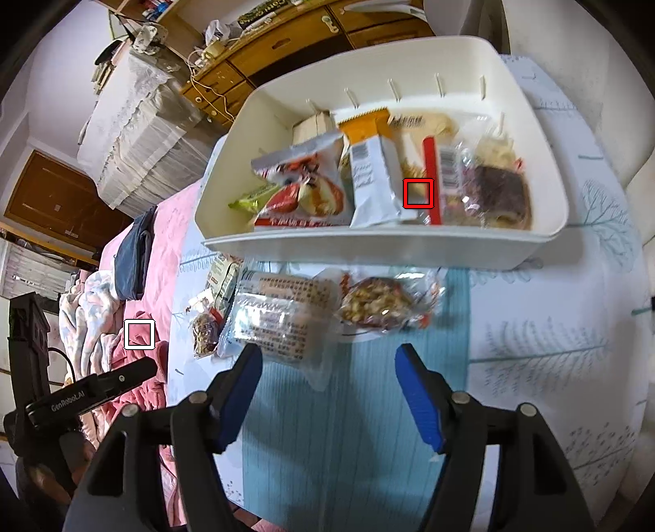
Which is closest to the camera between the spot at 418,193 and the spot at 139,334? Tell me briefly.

That would be the spot at 418,193.

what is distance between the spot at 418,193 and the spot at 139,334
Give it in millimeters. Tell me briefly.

Just about 814 mm.

